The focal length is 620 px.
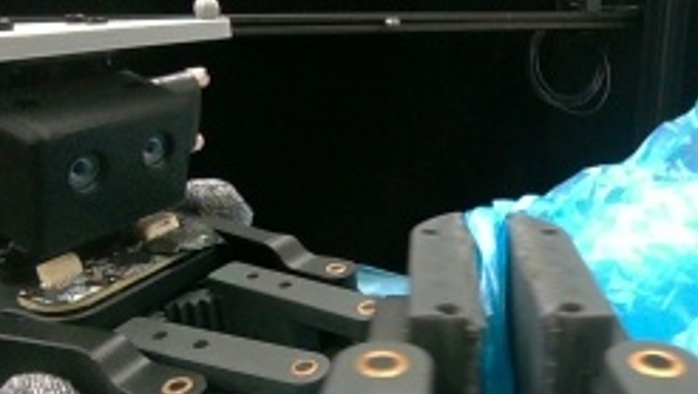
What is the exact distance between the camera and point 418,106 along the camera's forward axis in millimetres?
1424

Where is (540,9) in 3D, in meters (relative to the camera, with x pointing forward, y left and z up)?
(1.438, -0.458, 0.446)

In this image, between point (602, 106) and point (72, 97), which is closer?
point (72, 97)

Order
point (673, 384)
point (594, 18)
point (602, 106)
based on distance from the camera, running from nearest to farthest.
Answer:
point (673, 384) < point (594, 18) < point (602, 106)

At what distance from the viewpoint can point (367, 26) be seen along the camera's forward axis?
1274 mm

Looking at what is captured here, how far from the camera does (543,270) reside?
0.278 feet

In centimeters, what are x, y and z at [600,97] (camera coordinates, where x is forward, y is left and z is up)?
(154.7, -65.6, 26.0)

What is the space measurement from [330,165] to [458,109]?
33.4cm

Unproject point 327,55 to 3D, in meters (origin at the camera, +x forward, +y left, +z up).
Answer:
(1.331, 0.039, 0.297)

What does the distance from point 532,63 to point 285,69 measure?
59.9 cm

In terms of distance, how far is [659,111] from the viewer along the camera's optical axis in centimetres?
143.7

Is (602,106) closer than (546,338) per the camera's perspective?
No

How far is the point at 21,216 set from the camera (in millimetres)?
141

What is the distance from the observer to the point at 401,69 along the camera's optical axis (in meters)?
1.388

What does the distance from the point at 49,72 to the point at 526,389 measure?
12.6cm

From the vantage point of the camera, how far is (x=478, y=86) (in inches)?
57.26

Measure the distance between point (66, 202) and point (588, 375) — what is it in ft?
0.383

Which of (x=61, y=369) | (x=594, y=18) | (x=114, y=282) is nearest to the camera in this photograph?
(x=61, y=369)

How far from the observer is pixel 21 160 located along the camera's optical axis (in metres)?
0.135

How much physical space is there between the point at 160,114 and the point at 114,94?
1.1cm

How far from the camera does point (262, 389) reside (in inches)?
4.59

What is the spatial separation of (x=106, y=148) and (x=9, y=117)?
2.0 centimetres

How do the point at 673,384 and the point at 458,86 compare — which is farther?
the point at 458,86
